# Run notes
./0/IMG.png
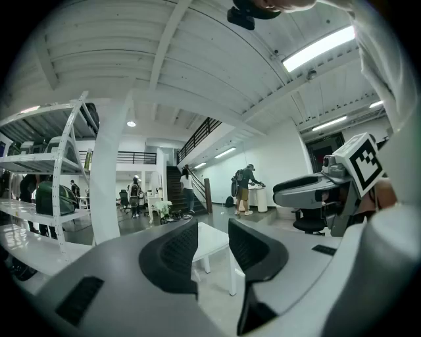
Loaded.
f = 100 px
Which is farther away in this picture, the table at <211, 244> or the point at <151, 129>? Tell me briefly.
The point at <151, 129>, by depth.
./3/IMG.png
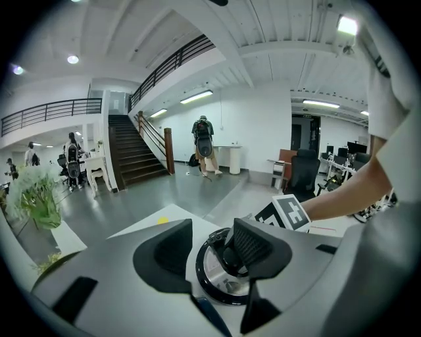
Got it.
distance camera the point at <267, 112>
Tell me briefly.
About 7.2 ft.
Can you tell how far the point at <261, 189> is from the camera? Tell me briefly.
7.5 ft or so.
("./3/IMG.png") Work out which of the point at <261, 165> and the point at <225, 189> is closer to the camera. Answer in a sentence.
The point at <225, 189> is in front.
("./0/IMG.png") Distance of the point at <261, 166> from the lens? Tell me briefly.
10.5 ft from the camera.
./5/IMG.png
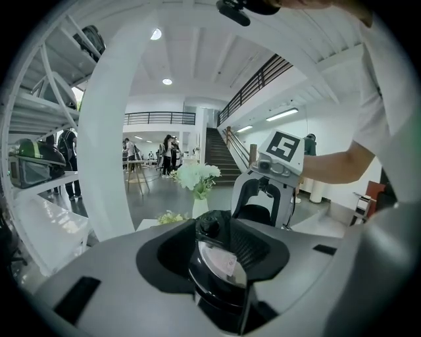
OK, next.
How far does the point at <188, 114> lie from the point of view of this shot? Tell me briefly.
Somewhere near 18.6 ft.
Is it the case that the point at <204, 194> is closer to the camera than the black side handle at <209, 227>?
nope
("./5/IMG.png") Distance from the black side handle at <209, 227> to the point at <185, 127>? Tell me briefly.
About 21.2 ft.
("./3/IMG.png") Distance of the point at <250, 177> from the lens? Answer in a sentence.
The depth is 9.2 ft.
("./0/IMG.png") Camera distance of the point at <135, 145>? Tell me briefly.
Maybe 18.1 ft.
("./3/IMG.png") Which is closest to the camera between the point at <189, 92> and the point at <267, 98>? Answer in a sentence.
The closer one is the point at <267, 98>.
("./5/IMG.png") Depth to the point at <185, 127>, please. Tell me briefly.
Estimated at 19.0 ft.
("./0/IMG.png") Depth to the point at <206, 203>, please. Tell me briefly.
Depth: 11.5 ft.
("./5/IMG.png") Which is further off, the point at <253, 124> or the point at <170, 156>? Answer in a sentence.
The point at <253, 124> lies farther out.
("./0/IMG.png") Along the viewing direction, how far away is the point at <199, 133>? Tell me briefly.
Maybe 14.3 ft.
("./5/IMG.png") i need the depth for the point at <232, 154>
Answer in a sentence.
The camera is 13.7 ft from the point at <232, 154>.
